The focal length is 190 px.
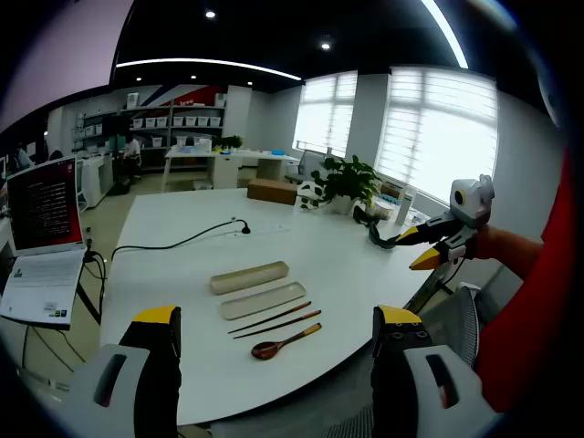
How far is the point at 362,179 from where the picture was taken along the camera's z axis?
3.473 ft

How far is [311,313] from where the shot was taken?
460 millimetres

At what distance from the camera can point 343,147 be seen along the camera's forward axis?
11.592 ft

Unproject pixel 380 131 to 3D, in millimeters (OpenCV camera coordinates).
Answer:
(1572, -1476, 2653)

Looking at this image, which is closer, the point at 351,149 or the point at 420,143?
the point at 420,143

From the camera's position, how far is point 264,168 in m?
3.868

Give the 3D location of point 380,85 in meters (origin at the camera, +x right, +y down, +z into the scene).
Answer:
(1.644, -2.366, 2.434)

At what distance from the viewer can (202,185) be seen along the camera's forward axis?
328.1 cm

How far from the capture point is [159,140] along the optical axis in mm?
4454

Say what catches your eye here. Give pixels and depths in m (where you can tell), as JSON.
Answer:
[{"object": "wooden spoon", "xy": [283, 344], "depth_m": 0.367}, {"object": "white table", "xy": [356, 274], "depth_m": 0.630}, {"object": "potted plant", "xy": [345, 181], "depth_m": 1.084}, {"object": "cardboard box", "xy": [272, 189], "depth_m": 1.141}, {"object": "black cable", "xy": [183, 241]}, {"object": "open laptop", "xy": [41, 204]}]

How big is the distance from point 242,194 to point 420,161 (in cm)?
253.9

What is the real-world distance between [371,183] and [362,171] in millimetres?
100

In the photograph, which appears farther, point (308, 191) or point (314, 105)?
point (314, 105)

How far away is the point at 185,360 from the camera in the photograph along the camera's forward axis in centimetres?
28.3

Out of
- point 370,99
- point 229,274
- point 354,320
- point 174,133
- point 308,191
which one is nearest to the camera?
point 354,320

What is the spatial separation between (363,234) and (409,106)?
2.683 metres

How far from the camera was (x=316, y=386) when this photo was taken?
0.288m

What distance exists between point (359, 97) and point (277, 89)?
350.0cm
